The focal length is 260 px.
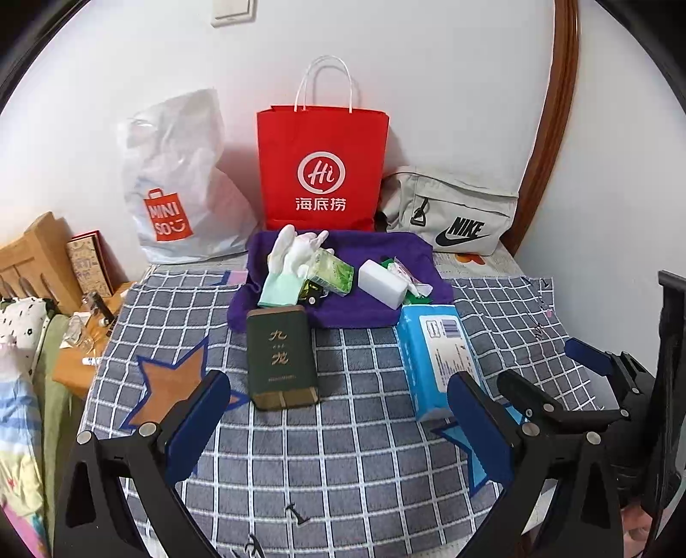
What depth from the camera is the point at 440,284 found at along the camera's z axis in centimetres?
44.4

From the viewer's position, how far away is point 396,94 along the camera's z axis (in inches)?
16.72

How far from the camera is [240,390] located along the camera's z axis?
31.1 centimetres

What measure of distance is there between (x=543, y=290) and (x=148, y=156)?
0.86 meters

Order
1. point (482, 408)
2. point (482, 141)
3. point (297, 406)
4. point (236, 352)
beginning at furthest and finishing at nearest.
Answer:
point (482, 141)
point (236, 352)
point (297, 406)
point (482, 408)

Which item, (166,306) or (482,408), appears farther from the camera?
(166,306)

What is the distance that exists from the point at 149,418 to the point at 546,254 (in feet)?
3.16

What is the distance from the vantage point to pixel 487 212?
50.8cm

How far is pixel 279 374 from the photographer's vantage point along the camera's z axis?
0.27 metres

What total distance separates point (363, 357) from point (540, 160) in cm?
72.0

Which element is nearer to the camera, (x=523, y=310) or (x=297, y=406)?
(x=297, y=406)

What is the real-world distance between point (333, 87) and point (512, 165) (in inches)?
20.65

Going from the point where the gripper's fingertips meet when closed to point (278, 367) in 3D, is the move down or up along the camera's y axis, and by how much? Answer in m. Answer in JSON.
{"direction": "down", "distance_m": 0.041}

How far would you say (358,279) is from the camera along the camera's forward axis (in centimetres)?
44.4

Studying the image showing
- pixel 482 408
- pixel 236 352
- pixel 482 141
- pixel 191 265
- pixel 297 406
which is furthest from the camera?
pixel 482 141

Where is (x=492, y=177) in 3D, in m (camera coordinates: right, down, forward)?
(0.425, -0.335, 0.583)

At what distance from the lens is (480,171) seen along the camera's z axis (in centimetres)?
57.1

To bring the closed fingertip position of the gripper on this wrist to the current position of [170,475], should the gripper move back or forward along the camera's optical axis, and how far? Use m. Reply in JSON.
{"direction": "back", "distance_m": 0.076}

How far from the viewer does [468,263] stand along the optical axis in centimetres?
55.2

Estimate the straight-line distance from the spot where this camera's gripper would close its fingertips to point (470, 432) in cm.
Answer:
7.2

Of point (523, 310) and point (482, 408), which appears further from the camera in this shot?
point (523, 310)

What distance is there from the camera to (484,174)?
579 mm

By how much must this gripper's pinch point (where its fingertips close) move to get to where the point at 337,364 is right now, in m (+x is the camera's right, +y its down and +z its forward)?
(-0.002, 0.057, 0.228)

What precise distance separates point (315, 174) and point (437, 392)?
15.68 inches

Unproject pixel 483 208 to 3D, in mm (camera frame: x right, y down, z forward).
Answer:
(325, -202, 504)

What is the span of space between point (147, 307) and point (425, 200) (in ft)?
1.88

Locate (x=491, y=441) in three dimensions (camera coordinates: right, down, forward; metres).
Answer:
(0.052, 0.048, 0.069)
